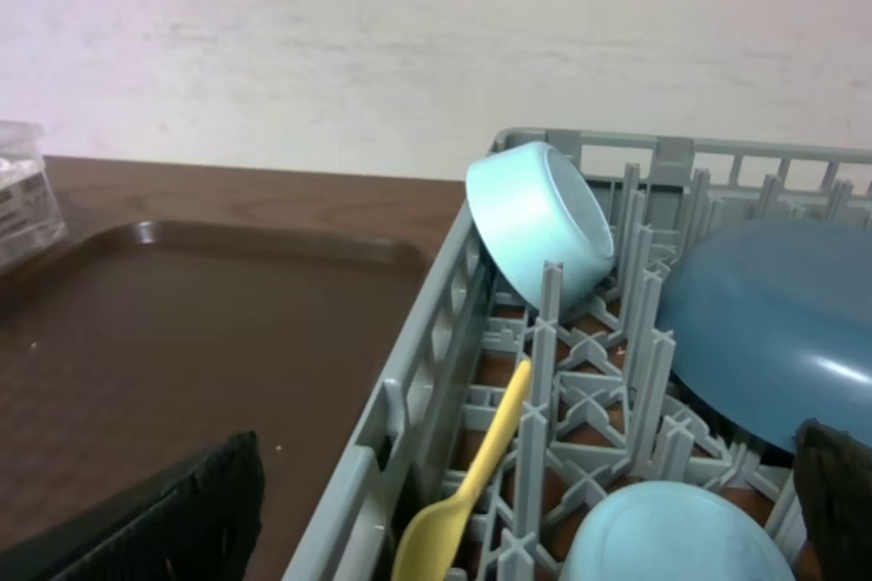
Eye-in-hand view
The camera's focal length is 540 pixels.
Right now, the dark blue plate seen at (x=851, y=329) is 199 millimeters from the gripper tips.
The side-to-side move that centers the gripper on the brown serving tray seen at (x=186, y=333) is 231 millimeters to the left.
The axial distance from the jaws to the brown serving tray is 249 millimeters.
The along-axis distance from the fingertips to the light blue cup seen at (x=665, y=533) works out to 30 millimeters.
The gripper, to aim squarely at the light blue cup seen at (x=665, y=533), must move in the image down.
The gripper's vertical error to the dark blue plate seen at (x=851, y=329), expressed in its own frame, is 46 millimeters down.
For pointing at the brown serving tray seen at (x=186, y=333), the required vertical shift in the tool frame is down.
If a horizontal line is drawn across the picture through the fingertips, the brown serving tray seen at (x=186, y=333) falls above it.
